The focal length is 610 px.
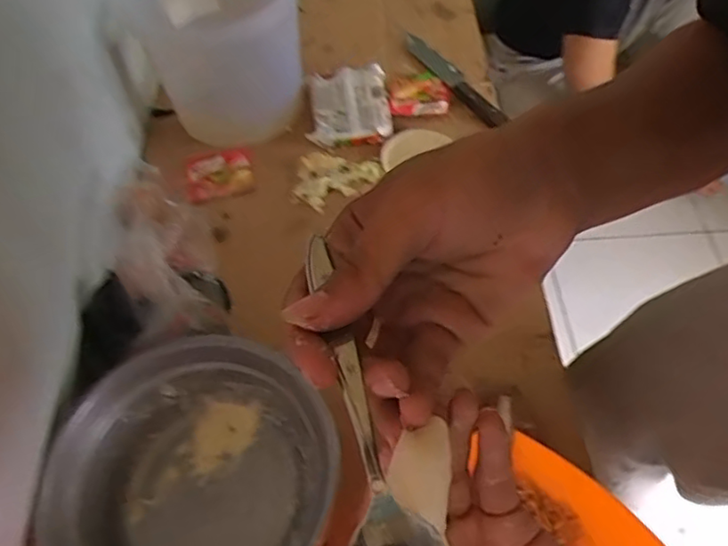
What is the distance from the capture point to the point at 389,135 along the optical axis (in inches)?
31.12

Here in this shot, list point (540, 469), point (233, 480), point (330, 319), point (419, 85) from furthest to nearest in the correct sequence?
point (419, 85) > point (233, 480) > point (540, 469) > point (330, 319)

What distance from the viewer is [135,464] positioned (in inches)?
22.77

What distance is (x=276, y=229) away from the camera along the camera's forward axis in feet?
2.459

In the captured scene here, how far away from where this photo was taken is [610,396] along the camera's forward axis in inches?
26.14

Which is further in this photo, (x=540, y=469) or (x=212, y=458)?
(x=212, y=458)

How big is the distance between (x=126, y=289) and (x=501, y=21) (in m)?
1.210

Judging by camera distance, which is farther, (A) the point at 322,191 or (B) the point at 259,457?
(A) the point at 322,191

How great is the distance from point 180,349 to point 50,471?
145mm

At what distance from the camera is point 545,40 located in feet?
4.870

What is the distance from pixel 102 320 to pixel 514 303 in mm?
483

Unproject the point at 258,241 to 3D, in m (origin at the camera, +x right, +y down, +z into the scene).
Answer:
(-0.129, -0.039, 0.747)

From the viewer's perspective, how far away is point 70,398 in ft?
1.792

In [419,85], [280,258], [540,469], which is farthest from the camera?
[419,85]

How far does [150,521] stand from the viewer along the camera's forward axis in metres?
0.551

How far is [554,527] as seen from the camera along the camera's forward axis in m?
0.481

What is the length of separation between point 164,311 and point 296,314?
44.2 centimetres

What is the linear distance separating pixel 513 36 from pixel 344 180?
3.163 ft

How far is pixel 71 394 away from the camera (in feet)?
1.811

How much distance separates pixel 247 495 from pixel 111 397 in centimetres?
15.3

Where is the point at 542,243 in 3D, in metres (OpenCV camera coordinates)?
(0.077, -0.013, 0.263)

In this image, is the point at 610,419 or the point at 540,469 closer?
the point at 540,469

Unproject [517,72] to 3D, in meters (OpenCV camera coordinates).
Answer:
(0.385, -0.503, 1.529)
